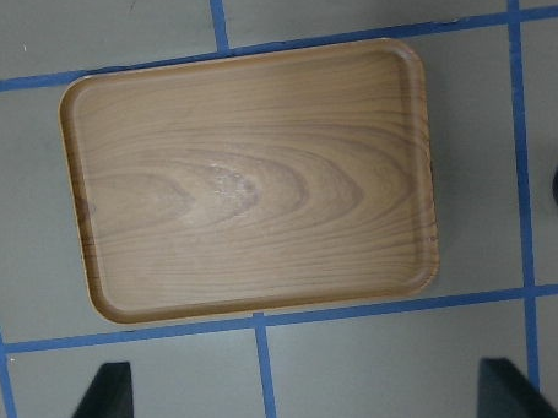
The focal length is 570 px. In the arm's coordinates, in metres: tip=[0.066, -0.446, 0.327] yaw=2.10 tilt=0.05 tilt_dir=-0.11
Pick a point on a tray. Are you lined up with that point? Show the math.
Tray: at (258, 182)
Spot straight below the gripper: (283, 180)
Offset right in the image ≈ -0.022 m
Offset up in the image ≈ -0.001 m
Image right, in the arm's axes = (cos(yaw), sin(yaw)) = (cos(2.10), sin(2.10)) = (-0.505, 0.863)
Image up, in the arm's axes = (-sin(yaw), cos(yaw)) = (-0.863, -0.505)
Move = offset right * image right + offset up * image up = -0.022 * (-0.505, 0.863) + (-0.001) * (-0.863, -0.505) = (0.012, -0.018) m
New position = tip + move = (0.066, -0.446) + (0.012, -0.018) = (0.078, -0.464) m
Distance to move = sqrt(0.012^2 + (-0.018)^2) = 0.022 m
Lined up (within 0.02 m)? 0.022 >= 0.02, so no
